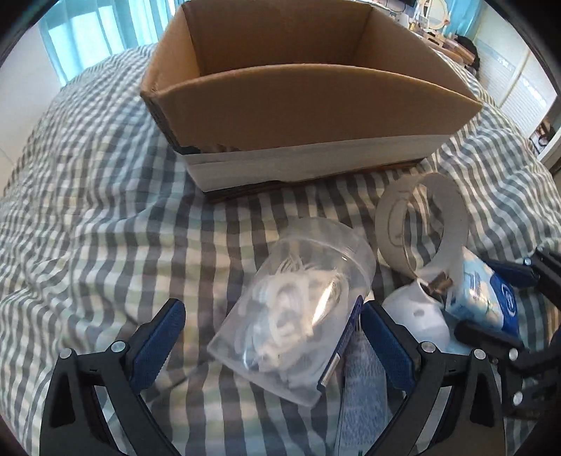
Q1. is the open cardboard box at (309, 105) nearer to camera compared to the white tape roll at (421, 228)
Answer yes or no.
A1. yes

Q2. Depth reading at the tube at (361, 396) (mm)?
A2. 92

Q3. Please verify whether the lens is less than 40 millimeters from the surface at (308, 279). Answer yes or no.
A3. no

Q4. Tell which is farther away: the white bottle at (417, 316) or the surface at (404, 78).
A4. white bottle at (417, 316)

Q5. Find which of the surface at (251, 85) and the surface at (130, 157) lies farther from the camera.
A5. surface at (130, 157)

